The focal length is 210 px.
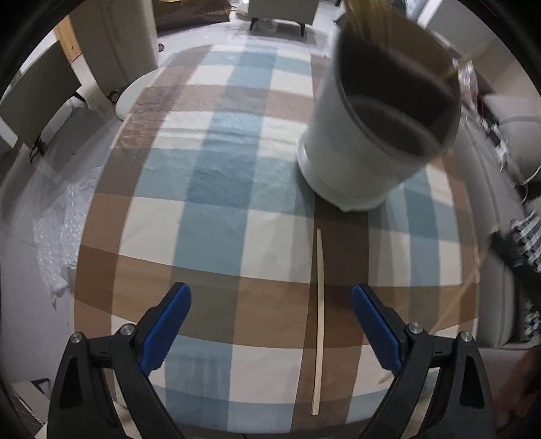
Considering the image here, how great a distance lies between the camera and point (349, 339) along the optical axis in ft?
0.573

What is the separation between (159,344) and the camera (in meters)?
0.070

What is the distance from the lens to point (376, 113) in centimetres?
11.1

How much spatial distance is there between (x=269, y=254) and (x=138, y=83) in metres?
0.694

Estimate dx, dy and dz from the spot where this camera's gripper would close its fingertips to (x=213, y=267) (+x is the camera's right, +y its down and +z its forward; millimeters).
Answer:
(-51, -2, 48)

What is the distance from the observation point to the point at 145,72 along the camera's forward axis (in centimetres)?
57.6

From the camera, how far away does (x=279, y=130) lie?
227 mm

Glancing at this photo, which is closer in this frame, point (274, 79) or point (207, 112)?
point (207, 112)

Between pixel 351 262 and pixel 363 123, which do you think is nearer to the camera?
pixel 363 123

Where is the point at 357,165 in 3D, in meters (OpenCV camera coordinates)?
(0.063, -0.047, 0.137)

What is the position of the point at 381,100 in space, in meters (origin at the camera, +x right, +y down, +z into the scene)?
(0.090, -0.106, 0.128)

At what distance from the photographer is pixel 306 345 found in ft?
0.556

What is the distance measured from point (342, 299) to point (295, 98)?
26.0 cm

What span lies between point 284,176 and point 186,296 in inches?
6.07

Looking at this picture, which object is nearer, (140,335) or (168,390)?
(140,335)

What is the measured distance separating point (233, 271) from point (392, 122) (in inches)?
6.88

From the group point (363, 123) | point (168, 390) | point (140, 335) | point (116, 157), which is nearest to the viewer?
point (140, 335)

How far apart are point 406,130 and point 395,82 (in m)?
0.042

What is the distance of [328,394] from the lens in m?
0.156

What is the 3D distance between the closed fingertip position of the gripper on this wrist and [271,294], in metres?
0.053

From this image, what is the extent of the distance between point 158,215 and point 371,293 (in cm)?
19.0

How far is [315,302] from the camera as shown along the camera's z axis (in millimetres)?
181

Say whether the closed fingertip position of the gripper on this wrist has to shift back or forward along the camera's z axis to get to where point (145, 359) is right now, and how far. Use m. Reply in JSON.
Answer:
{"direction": "back", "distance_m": 0.075}

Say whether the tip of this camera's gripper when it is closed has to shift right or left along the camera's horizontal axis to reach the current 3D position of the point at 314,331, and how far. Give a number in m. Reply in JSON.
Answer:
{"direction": "right", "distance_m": 0.041}

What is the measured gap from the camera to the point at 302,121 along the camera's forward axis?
0.776 feet

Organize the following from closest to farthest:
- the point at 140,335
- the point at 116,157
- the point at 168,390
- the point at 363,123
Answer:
the point at 140,335 < the point at 363,123 < the point at 168,390 < the point at 116,157

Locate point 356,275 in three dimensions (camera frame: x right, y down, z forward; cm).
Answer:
(8.6, 4.5, 19.3)
